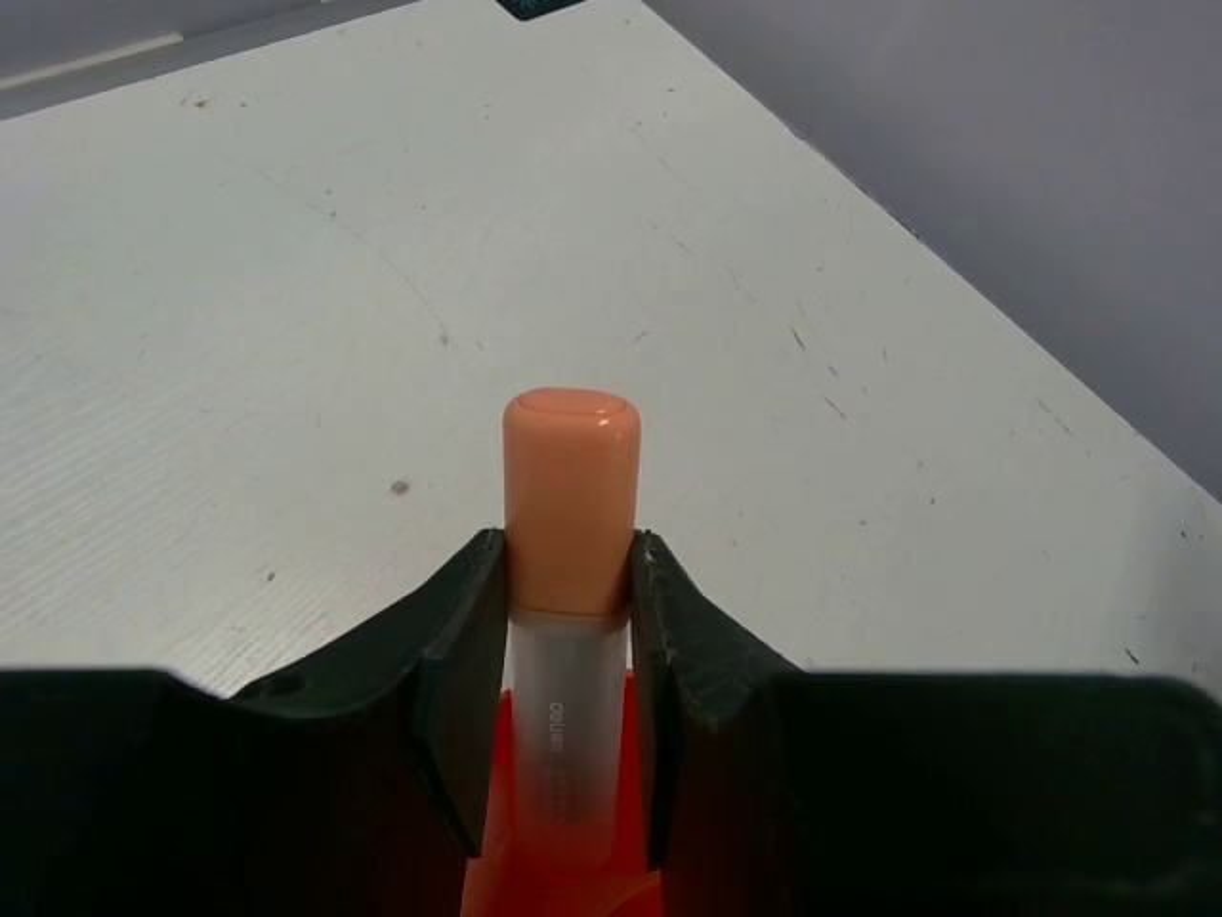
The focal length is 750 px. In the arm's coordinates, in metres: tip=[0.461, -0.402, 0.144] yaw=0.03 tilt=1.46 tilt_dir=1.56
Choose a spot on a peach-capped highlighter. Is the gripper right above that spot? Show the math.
Peach-capped highlighter: at (571, 480)
Spot straight below the gripper: (569, 550)
Gap right in the image ≈ -0.007 m
Gap up in the image ≈ 0.004 m
Image right, in the arm's axes = (cos(yaw), sin(yaw)) = (cos(0.03), sin(0.03)) = (1.000, 0.030)
Image up, in the arm's axes = (-sin(yaw), cos(yaw)) = (-0.030, 1.000)
Move = gap right · image right + gap up · image up = -0.007 · (1.000, 0.030) + 0.004 · (-0.030, 1.000) = (-0.007, 0.004) m
Goal = tip + move = (0.461, -0.402) + (-0.007, 0.004) = (0.454, -0.398) m
Distance to move = √((-0.007)² + 0.004²) = 0.008 m
Lined up (within 0.02 m)? 0.008 < 0.02, so yes
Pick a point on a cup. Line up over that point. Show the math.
Cup: at (573, 881)
Spot straight below the gripper: (569, 550)
Gap right in the image ≈ 0.017 m
Gap up in the image ≈ -0.056 m
Image right, in the arm's axes = (cos(yaw), sin(yaw)) = (cos(0.03), sin(0.03)) = (1.000, 0.030)
Image up, in the arm's axes = (-sin(yaw), cos(yaw)) = (-0.030, 1.000)
Move = gap right · image right + gap up · image up = 0.017 · (1.000, 0.030) + (-0.056) · (-0.030, 1.000) = (0.019, -0.055) m
Goal = tip + move = (0.461, -0.402) + (0.019, -0.055) = (0.480, -0.457) m
Distance to move = √(0.019² + (-0.055)²) = 0.058 m
Lined up to begin with (within 0.02 m)? 0.058 ≥ 0.02, so no
